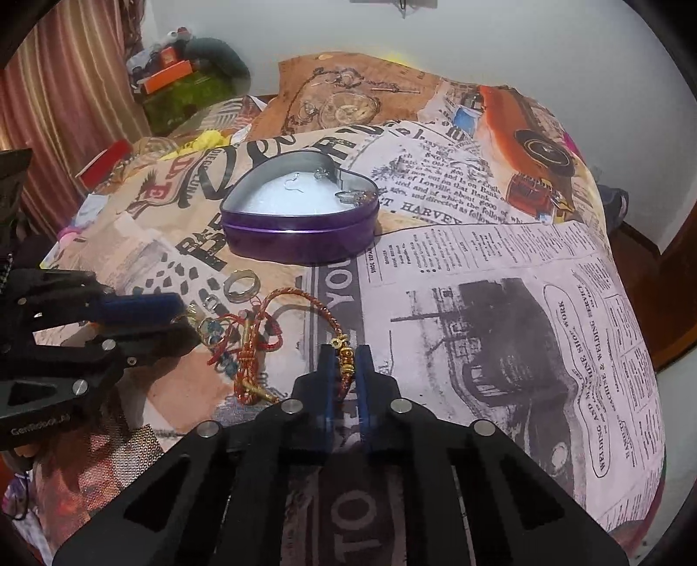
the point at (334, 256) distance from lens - 6 inches
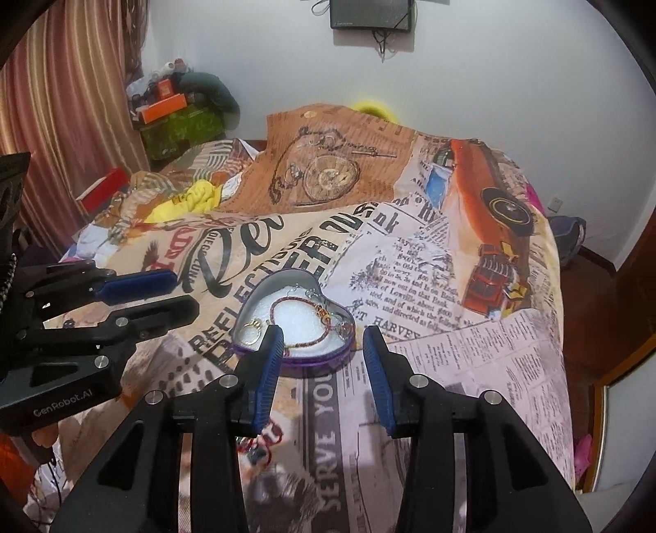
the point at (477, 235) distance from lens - 17 inches
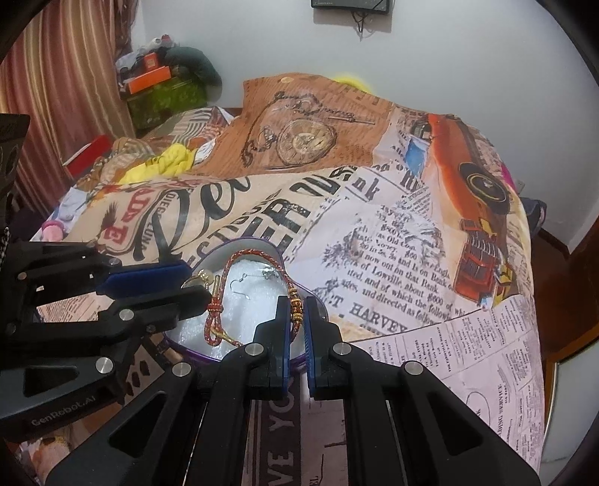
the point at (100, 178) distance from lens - 24 inches
